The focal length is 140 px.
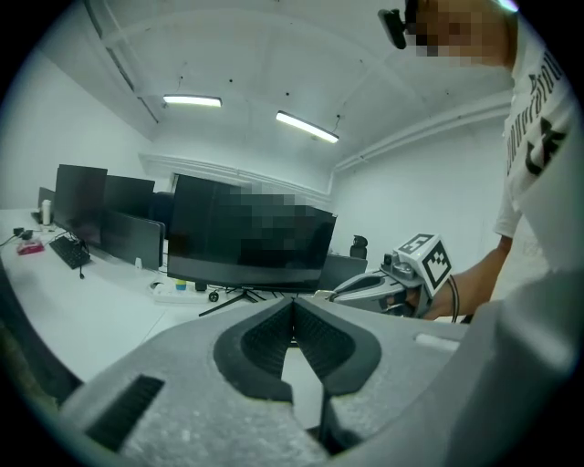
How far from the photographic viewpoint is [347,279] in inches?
31.50

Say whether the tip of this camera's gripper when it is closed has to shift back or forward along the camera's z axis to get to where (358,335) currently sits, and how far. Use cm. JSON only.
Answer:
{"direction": "back", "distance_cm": 6.1}

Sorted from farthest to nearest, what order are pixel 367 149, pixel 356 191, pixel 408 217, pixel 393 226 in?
1. pixel 356 191
2. pixel 367 149
3. pixel 393 226
4. pixel 408 217

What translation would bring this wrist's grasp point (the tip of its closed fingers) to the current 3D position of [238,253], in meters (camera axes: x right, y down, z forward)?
(-0.196, 0.029, 0.357)

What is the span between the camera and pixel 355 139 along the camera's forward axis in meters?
2.682

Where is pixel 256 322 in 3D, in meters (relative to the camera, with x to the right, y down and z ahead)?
(-0.019, 0.051, 0.065)

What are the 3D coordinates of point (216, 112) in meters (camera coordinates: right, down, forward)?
(-1.761, -2.769, 2.416)

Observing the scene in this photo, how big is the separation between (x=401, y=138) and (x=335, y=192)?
2.194 meters

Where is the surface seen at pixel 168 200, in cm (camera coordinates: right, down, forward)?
(-120.7, -29.1, 107.0)

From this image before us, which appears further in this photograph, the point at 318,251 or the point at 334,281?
the point at 334,281

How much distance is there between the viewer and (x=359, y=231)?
107.29 inches

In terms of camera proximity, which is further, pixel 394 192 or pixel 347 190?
pixel 347 190

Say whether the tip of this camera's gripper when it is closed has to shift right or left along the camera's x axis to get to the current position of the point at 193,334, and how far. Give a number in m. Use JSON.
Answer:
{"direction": "left", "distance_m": 0.054}

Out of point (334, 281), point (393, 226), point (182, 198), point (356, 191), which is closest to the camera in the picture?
point (182, 198)

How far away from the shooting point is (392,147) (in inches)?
74.92

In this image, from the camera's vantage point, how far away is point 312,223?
545 millimetres

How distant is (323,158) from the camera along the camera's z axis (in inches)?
140.13

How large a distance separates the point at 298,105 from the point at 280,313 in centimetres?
326.5

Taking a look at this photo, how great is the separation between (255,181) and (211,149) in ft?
4.766

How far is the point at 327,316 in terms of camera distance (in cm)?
7.2

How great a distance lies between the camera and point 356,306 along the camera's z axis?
167 mm

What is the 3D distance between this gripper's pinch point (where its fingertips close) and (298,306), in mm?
14

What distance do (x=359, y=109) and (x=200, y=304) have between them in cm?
335.6

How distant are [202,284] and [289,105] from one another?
3.227 metres

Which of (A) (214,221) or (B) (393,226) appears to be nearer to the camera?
(A) (214,221)

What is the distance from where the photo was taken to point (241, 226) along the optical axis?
45.7 cm

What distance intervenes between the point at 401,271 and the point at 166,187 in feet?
15.377
